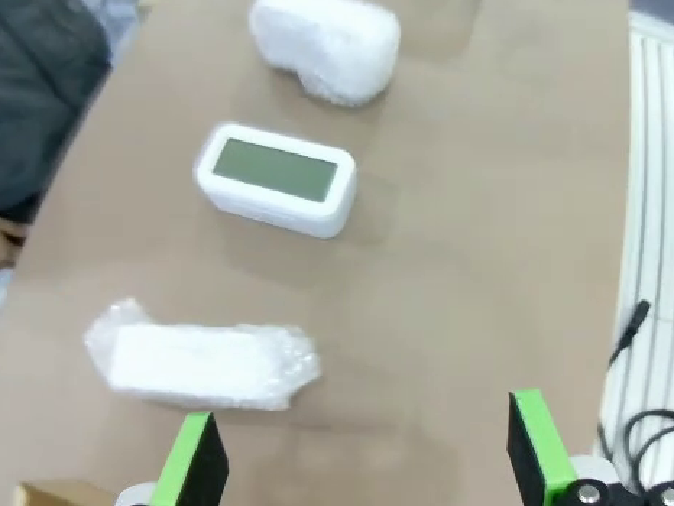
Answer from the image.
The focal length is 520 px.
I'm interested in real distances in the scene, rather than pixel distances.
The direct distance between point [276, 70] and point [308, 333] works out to 29 centimeters.
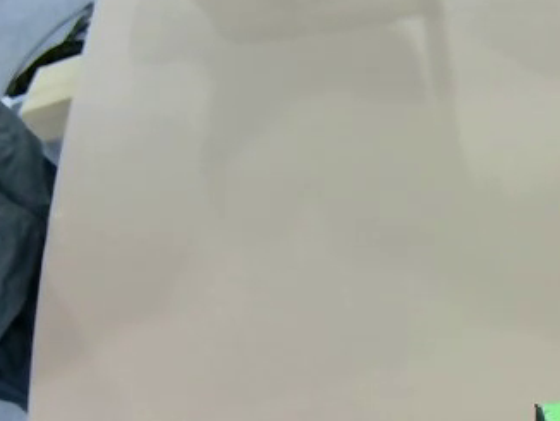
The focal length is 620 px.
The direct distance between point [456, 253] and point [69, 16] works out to 225 centimeters.
